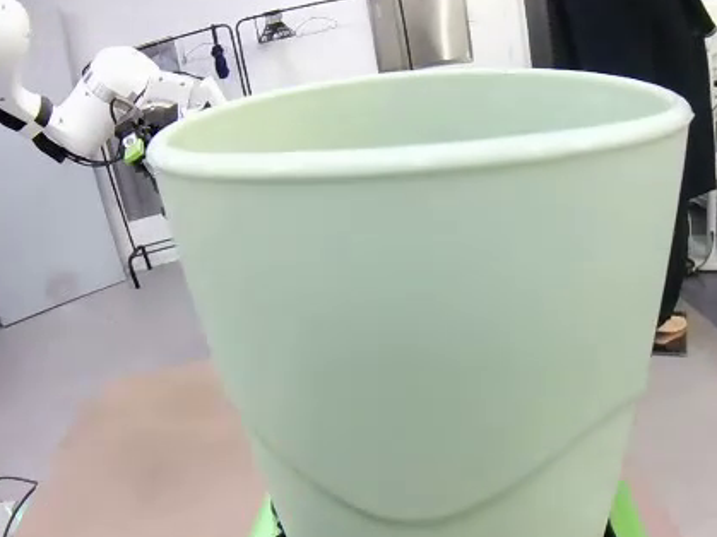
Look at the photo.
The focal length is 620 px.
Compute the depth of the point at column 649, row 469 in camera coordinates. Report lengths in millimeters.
1541
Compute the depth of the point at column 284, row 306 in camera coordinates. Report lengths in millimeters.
65
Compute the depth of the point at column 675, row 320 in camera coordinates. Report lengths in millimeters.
2091
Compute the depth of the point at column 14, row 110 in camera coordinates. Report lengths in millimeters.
760
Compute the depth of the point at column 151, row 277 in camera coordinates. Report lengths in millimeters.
4008
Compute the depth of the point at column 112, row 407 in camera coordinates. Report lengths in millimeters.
716
